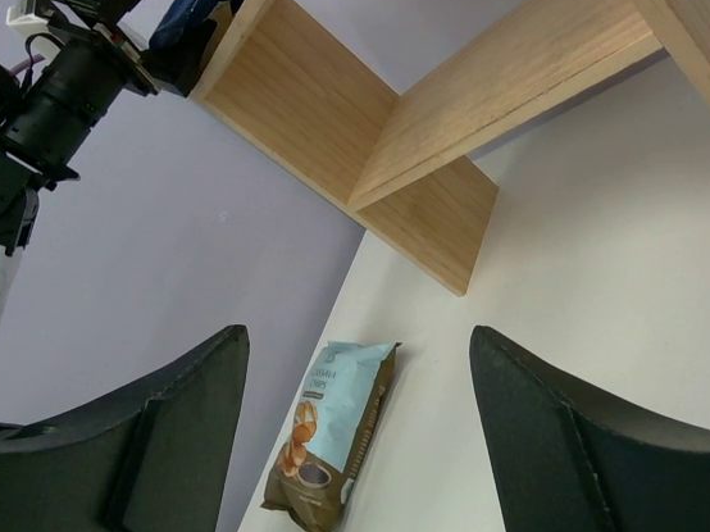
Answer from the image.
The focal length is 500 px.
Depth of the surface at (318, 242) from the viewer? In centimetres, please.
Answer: 109.9 centimetres
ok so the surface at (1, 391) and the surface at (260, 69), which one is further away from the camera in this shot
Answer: the surface at (1, 391)
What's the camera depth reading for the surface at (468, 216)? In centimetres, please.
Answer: 72.8 centimetres
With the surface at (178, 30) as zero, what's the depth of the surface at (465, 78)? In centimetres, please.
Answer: 7.3 centimetres
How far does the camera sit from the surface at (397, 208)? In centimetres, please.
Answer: 65.6 centimetres
